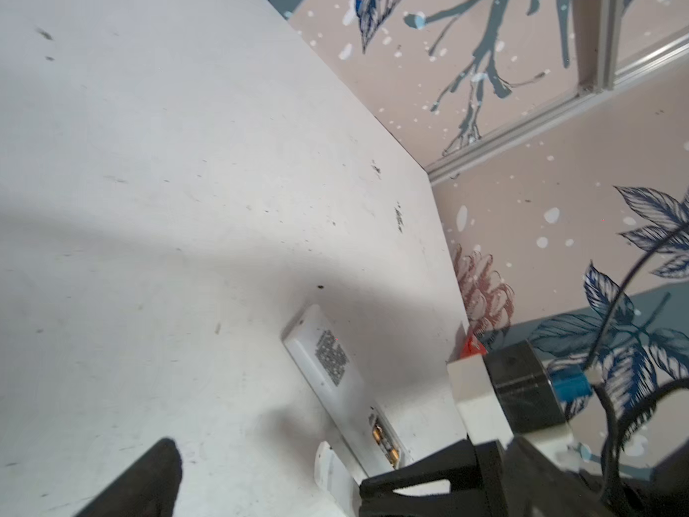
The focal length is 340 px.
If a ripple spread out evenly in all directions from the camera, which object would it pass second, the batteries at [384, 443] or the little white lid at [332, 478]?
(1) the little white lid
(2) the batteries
(2)
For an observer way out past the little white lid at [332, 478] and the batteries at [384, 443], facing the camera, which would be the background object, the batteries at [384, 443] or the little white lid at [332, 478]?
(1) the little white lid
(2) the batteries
(1)
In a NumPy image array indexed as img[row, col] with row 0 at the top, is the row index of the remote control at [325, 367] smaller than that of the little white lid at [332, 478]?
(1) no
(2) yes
(2)
